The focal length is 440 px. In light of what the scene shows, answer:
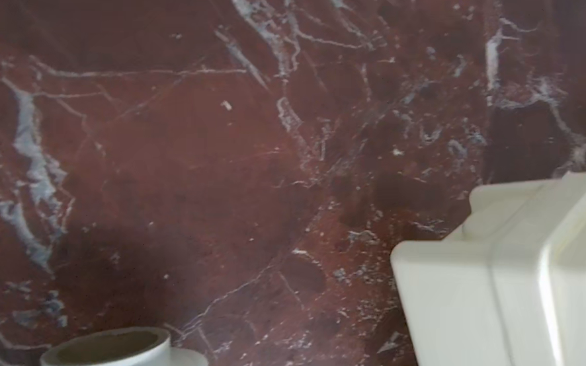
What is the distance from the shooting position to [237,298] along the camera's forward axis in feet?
0.786

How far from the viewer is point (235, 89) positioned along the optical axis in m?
0.239

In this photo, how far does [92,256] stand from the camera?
0.723 ft

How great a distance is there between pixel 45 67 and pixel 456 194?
0.732 feet

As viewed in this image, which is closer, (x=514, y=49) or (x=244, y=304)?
(x=244, y=304)

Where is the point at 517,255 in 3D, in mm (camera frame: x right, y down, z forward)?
(86, 26, 154)

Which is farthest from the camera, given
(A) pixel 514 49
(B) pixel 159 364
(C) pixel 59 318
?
(A) pixel 514 49

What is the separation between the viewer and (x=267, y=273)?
244 mm

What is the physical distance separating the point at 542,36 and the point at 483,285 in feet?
0.794

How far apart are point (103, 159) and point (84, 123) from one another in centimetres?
1.6

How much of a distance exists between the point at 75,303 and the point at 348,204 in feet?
0.432

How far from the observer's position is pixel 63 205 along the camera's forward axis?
218 mm

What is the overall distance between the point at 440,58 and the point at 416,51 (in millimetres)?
20

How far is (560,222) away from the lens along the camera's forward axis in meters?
0.157

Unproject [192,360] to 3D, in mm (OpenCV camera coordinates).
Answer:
(-37, 68, 197)

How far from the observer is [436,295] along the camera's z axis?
186 mm

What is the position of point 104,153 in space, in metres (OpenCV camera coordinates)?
(-0.076, -0.011, 0.222)

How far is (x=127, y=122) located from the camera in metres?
0.225

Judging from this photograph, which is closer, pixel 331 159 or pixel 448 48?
pixel 331 159

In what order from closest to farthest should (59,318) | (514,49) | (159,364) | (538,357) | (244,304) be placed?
(538,357)
(159,364)
(59,318)
(244,304)
(514,49)

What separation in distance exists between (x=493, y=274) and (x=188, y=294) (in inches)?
5.69

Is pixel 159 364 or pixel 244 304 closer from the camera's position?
pixel 159 364

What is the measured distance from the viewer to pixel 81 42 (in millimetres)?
220
